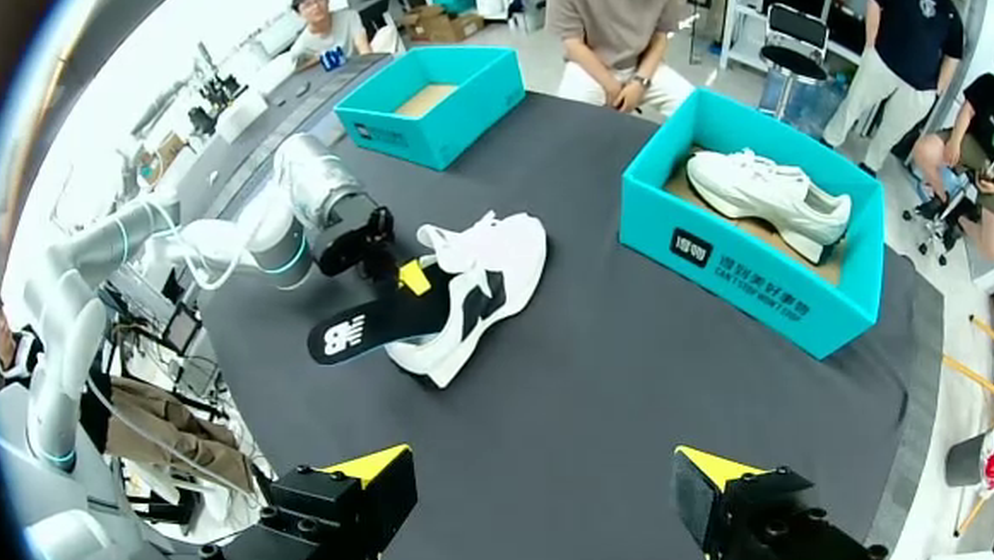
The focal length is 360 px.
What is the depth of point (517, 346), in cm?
49.5
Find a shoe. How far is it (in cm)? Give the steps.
Location: (493, 259)
Edges: (441, 388), (492, 212)
Apparent size = √((492 - 441)² + (388 - 212)²) = 183 px
Actual size ≈ 26.0 cm
Distance = focal length · actual size / apparent size = 360 · 26.0 / 183 = 51.1 cm
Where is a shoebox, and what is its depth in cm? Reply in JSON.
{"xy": [823, 303], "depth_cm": 34.0}
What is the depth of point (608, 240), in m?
0.543
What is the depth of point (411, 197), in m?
0.655
